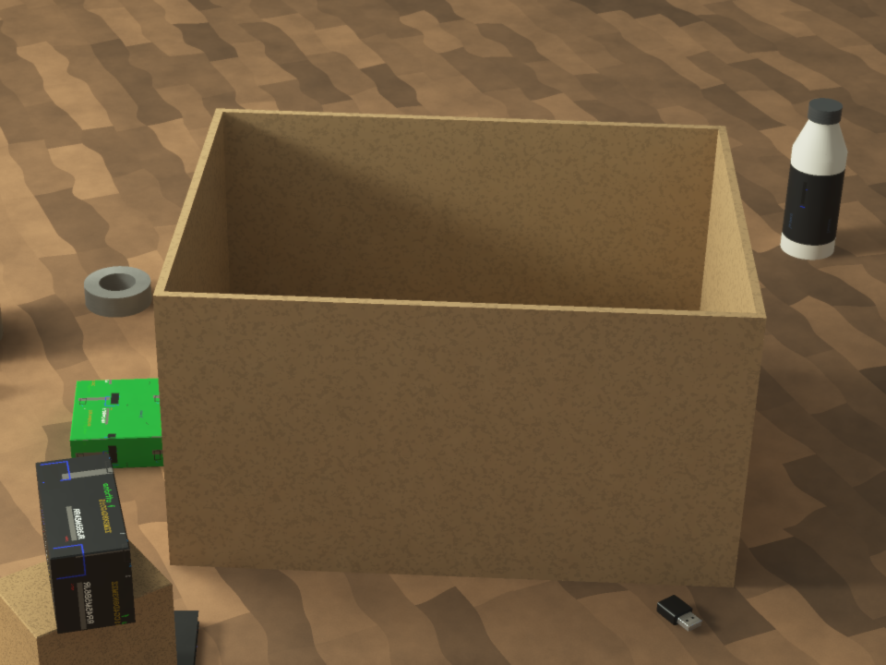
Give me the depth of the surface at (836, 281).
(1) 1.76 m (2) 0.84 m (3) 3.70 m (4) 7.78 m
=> 1
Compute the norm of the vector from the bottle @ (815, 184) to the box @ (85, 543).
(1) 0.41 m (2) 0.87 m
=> 2
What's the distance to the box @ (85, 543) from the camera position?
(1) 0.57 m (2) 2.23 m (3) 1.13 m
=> 3
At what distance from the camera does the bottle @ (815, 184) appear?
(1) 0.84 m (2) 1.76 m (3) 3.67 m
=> 2
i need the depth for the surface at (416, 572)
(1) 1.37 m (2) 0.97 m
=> 1
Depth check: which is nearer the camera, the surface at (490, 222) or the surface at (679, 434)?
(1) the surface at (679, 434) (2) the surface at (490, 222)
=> 1
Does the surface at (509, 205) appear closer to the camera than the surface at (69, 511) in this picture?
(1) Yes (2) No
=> 2
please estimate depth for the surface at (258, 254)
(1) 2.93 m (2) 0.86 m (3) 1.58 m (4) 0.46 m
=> 3
